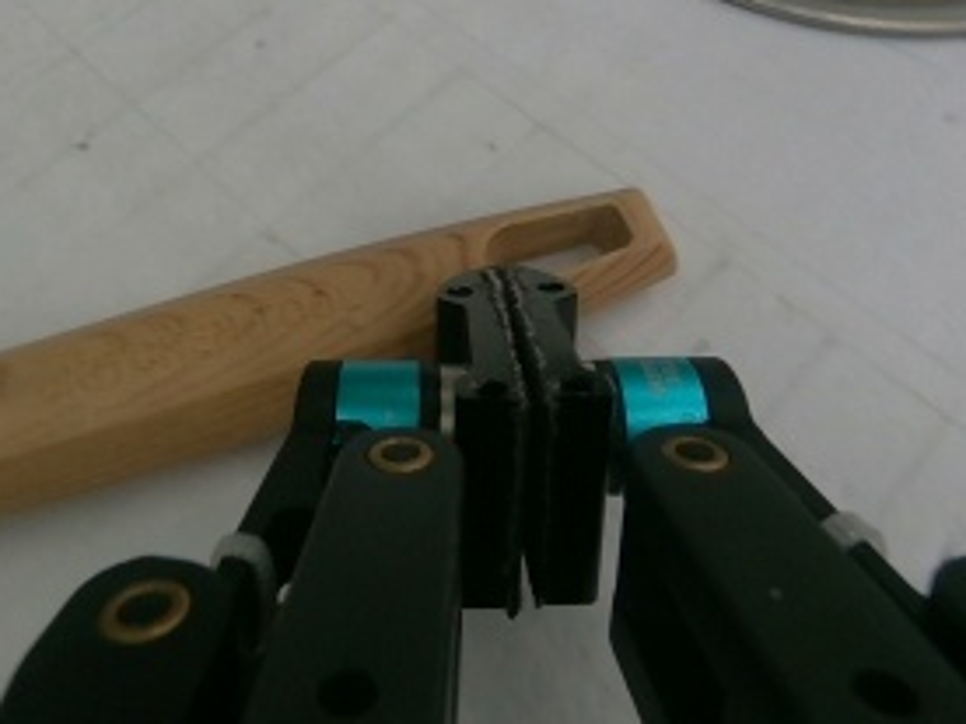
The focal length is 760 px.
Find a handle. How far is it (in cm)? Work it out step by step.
Position in the image: (166, 365)
Endpoints: (198, 295), (242, 443)
Size in the image = sqrt((242 - 198)^2 + (443 - 295)^2) = 154 px
Actual size: about 2.2 cm
Distance from the camera = focal length * actual size / size in the image = 760 * 2.2 / 154 = 10.9 cm
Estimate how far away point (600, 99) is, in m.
0.142
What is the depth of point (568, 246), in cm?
12.9
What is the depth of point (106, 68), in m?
0.147
